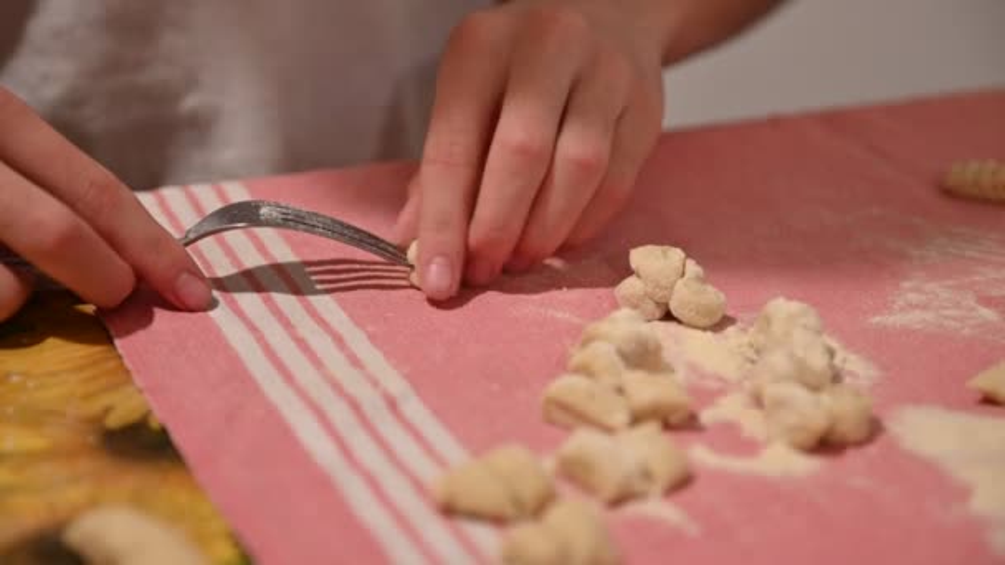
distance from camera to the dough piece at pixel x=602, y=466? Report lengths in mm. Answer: 410
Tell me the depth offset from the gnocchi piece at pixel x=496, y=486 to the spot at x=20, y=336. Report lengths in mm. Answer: 81
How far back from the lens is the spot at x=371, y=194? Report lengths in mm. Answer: 586
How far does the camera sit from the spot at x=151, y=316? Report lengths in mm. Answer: 486
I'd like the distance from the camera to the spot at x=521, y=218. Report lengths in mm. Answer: 516
